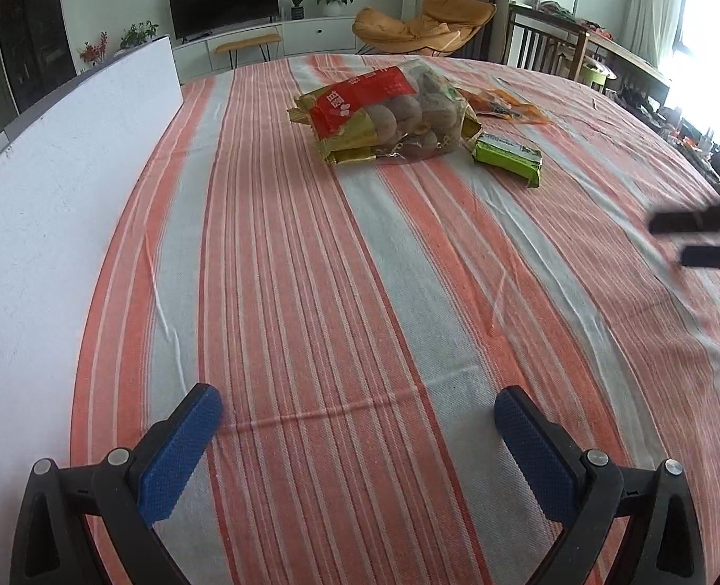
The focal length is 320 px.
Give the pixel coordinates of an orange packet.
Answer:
(504, 101)

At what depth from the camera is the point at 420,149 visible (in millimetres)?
197

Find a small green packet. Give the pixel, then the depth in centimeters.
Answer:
(509, 154), 19.6 centimeters

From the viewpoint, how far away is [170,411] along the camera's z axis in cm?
10.4

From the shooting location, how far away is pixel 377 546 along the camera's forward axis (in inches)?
3.14

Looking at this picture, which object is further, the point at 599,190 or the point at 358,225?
the point at 599,190

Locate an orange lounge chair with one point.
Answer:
(425, 26)

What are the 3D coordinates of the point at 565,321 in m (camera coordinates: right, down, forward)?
(0.098, 0.014, 0.130)

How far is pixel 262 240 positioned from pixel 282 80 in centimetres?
29.3

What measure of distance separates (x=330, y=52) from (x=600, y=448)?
2.708 meters

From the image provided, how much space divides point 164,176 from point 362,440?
0.750 ft

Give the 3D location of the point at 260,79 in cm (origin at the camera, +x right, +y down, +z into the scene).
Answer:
(-12.9, -27.9, 33.9)

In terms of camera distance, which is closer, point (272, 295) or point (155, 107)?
point (272, 295)

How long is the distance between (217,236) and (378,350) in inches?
4.20

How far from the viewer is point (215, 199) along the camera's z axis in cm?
18.1

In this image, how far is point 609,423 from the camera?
9.9 cm

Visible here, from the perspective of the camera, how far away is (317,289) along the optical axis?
14.0 cm

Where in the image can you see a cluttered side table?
[613,51]

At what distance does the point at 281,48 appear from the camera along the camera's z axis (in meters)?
1.858

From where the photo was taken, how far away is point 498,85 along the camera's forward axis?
34.7 centimetres

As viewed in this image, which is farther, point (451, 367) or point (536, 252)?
point (536, 252)

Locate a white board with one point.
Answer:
(39, 188)

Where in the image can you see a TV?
(224, 1)
